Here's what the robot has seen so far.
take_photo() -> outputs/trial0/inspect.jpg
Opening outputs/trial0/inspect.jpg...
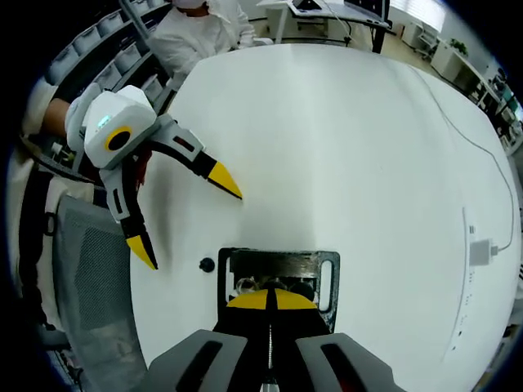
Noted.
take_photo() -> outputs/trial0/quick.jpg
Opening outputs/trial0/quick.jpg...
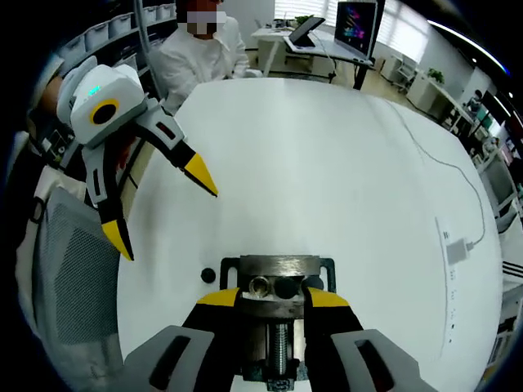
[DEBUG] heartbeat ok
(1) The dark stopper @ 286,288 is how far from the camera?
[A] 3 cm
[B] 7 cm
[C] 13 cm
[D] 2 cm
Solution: C
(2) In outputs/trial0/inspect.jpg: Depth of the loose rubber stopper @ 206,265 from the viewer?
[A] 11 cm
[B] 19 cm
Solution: B
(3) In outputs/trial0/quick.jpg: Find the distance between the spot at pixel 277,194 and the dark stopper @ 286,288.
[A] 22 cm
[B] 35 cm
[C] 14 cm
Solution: C
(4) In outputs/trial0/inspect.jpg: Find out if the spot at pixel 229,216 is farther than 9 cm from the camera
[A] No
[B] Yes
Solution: B
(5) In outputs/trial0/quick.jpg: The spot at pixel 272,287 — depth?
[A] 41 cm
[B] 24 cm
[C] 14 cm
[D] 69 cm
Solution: C
